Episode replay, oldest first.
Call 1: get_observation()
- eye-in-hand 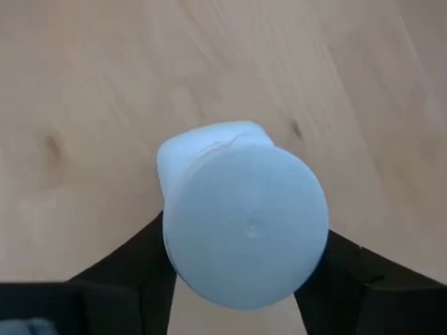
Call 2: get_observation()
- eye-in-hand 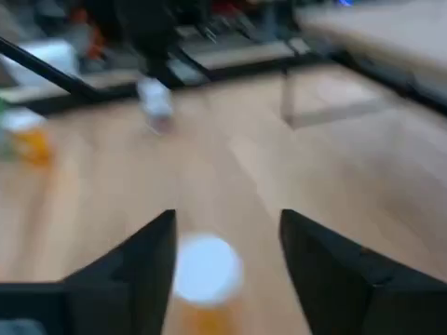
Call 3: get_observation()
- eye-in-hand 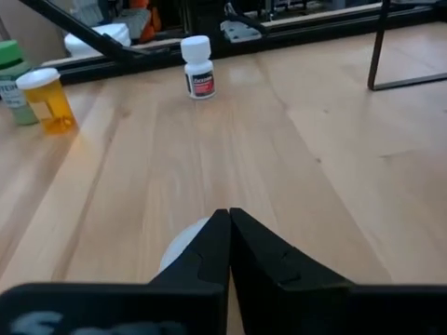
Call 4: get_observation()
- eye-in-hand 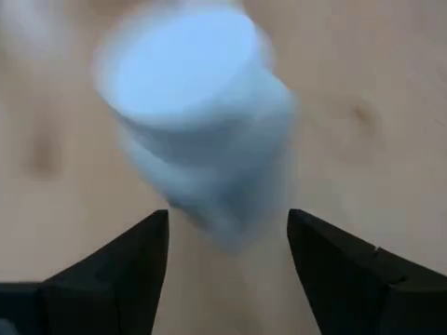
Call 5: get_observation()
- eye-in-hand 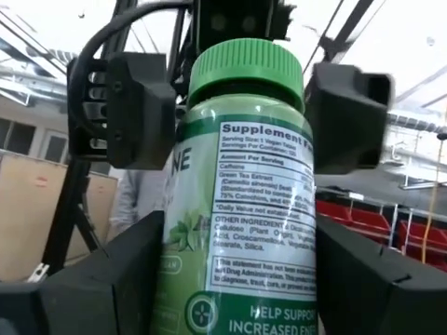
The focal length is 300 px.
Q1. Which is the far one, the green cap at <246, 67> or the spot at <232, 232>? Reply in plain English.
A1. I'd go with the green cap at <246, 67>.

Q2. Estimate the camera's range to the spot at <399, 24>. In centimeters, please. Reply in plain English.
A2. About 279.2 cm.

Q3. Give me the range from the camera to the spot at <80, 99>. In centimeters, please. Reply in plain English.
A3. I'd say 16.1 cm.

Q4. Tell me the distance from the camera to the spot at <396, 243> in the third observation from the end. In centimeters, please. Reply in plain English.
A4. I'd estimate 16.9 cm.

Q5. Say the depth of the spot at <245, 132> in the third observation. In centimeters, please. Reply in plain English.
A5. I'd say 27.7 cm.

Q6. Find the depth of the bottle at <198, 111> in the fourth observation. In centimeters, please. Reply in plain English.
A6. 6.9 cm from the camera.

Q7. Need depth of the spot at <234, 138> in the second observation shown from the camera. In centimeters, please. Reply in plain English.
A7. It's 43.0 cm away.

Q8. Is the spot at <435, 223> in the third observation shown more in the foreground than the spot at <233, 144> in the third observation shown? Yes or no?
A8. yes

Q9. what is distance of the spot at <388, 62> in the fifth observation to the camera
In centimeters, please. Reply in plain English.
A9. Approximately 326.3 cm.

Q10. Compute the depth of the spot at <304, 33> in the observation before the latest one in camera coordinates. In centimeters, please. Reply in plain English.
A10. I'd say 18.3 cm.

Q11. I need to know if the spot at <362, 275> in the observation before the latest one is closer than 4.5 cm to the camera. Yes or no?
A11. no

